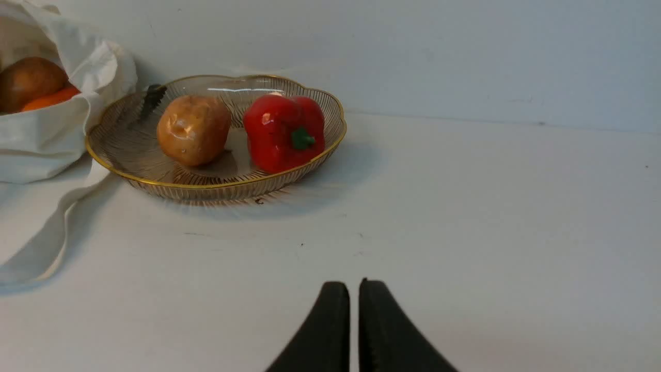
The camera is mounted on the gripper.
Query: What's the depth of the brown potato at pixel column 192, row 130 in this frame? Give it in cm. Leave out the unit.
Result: 42.0
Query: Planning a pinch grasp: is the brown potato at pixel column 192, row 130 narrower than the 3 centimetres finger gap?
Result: No
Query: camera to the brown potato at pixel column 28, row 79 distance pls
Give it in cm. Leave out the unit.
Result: 51.0
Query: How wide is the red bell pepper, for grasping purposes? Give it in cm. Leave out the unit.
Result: 7.3
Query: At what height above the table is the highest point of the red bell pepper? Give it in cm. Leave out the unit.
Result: 6.9
